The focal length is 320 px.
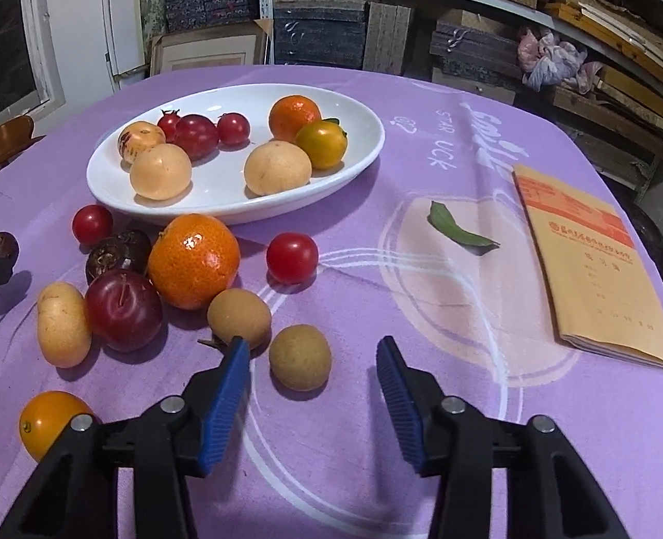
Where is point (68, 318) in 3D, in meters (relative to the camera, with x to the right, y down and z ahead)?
(-0.122, 0.024, 0.109)

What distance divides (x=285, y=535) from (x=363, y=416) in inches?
2.41

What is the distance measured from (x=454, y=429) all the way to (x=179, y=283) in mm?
121

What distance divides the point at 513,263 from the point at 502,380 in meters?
0.090

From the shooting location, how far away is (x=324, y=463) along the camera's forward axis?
4.35 inches

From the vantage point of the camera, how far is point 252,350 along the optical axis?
14.4 cm

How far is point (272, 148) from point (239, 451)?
0.175m

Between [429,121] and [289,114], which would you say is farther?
[429,121]

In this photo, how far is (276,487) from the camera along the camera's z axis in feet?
0.335

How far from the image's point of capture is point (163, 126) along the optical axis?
0.257 m

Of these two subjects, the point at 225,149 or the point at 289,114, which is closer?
the point at 289,114

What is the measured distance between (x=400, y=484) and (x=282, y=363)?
7.1 centimetres

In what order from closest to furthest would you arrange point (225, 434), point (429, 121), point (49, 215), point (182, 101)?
point (225, 434), point (49, 215), point (182, 101), point (429, 121)

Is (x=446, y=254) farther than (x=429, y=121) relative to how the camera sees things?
No

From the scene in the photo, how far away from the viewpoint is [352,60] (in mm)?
1117

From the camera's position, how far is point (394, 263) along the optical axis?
0.613ft

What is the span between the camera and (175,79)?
52.9 centimetres

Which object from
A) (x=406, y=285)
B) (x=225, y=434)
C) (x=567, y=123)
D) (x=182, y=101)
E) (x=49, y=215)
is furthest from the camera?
(x=567, y=123)

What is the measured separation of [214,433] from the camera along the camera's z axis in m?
0.069

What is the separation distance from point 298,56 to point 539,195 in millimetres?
1287

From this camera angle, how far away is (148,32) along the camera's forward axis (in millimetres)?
1067

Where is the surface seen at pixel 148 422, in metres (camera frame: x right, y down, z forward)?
(-0.045, 0.039, 0.063)

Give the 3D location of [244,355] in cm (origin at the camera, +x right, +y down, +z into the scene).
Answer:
(-3.3, 3.3, 11.4)
